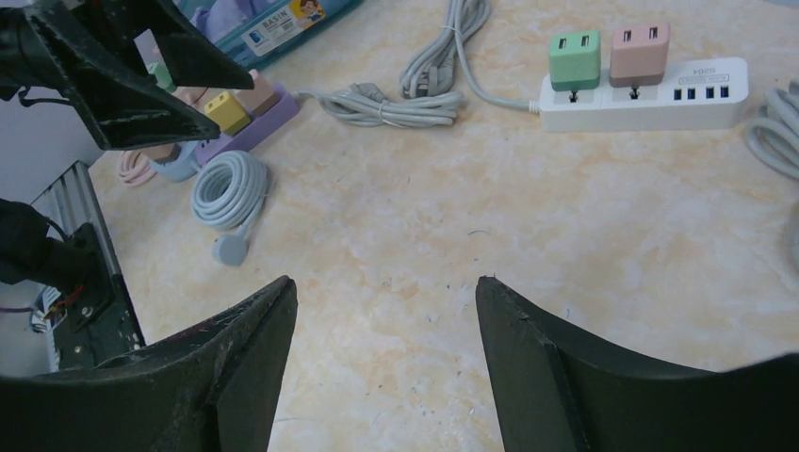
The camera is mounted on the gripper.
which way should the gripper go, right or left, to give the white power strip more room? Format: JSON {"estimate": "left"}
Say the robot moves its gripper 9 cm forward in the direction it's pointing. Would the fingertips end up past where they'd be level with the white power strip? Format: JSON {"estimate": false}
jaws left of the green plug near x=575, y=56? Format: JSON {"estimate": true}
